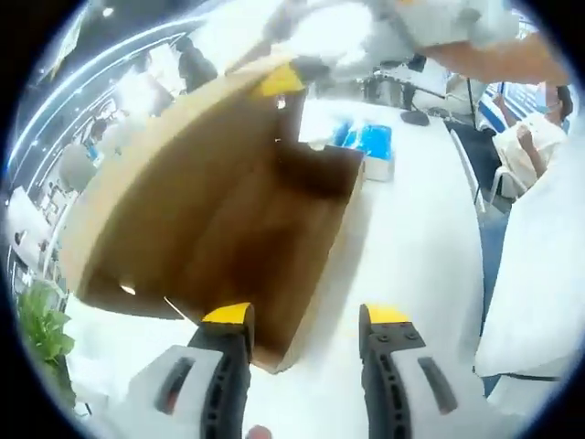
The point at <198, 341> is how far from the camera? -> ~6.0 cm
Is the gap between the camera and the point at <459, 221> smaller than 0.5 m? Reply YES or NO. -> YES
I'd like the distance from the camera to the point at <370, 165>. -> ~32.7 cm
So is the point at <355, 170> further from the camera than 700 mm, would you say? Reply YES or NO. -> NO
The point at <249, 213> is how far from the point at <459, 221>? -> ~37.8 cm
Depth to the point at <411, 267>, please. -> ~24.9 cm
